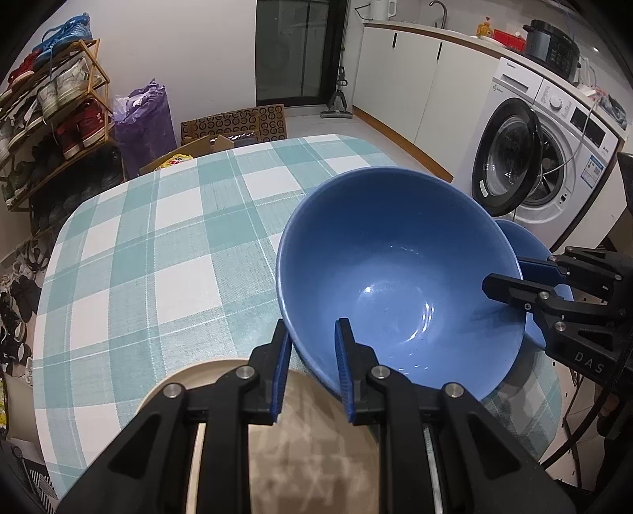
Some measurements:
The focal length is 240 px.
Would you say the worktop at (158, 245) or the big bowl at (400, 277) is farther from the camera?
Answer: worktop
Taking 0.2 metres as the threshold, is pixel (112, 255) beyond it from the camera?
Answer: yep
